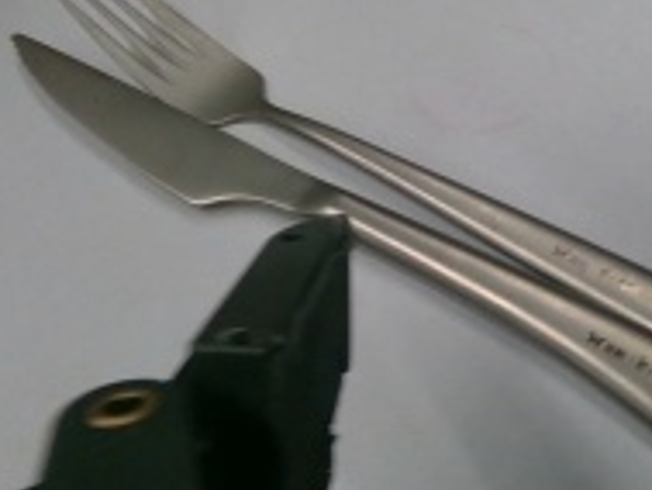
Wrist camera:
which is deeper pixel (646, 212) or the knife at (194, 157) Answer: That would be the knife at (194, 157).
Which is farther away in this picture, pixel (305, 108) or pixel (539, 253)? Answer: Farther: pixel (305, 108)
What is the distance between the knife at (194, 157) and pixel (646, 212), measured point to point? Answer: I'd say 11.2 cm.
